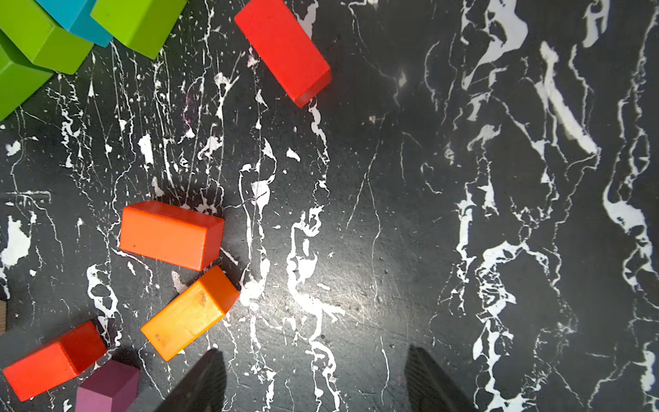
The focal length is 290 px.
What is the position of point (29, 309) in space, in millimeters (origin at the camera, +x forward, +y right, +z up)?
(241, -260, -83)

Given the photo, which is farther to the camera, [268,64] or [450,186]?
[450,186]

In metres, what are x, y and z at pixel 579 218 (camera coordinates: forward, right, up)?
(0.200, 0.168, -0.007)

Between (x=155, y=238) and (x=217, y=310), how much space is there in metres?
0.06

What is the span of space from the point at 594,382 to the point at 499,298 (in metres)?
0.09

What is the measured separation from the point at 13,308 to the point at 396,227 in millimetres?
332

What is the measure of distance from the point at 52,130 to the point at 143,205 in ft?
0.33

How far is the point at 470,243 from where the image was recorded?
0.21 meters

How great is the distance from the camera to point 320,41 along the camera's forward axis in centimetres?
19.2

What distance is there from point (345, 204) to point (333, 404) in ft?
0.50

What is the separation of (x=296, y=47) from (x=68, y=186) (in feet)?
0.69

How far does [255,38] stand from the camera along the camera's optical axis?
167mm

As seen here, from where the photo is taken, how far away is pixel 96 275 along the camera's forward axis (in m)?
0.23

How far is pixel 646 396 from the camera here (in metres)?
0.22

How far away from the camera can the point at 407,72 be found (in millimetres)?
192

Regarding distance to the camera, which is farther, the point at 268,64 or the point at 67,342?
the point at 67,342

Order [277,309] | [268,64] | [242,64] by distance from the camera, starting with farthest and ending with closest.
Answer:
[277,309], [242,64], [268,64]

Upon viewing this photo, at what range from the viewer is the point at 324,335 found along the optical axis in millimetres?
226

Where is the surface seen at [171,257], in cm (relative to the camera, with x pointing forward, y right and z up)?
(19.1, -10.7, -3.2)

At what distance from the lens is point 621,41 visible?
18.1 cm

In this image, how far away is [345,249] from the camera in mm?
214

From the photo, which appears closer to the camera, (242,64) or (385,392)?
(242,64)

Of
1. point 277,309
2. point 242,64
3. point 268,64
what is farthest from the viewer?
point 277,309
